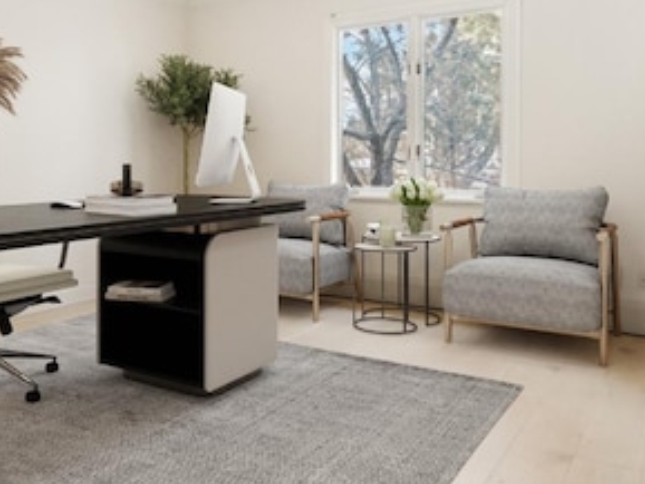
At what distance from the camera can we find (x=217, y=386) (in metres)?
3.09

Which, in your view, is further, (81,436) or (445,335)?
(445,335)

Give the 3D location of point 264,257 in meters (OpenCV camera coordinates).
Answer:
(-0.28, 0.07, 3.32)

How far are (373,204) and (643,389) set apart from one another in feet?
7.40

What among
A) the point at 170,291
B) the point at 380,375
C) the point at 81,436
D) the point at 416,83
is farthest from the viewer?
the point at 416,83

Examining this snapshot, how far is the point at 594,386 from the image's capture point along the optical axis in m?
3.70

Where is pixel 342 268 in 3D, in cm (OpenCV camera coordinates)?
(11, 17, 512)

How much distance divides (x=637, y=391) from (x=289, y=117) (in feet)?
10.4

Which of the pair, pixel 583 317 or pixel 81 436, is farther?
pixel 583 317

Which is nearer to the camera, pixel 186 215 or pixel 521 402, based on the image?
pixel 186 215

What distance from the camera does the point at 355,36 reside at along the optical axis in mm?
5557

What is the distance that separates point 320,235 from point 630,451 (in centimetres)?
260

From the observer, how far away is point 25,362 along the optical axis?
3440 mm

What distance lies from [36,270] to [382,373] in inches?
68.5

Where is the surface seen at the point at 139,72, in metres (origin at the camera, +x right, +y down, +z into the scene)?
(-1.49, -1.39, 5.51)

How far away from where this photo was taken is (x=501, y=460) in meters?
2.73

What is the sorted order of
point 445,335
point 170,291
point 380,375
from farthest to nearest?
point 445,335
point 380,375
point 170,291

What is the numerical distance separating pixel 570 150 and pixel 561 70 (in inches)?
20.5

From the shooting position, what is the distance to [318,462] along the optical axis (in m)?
2.57

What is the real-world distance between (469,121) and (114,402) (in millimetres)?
3340

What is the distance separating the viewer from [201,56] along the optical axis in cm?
604

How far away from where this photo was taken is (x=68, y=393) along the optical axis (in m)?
3.04

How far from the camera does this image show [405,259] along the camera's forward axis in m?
4.74
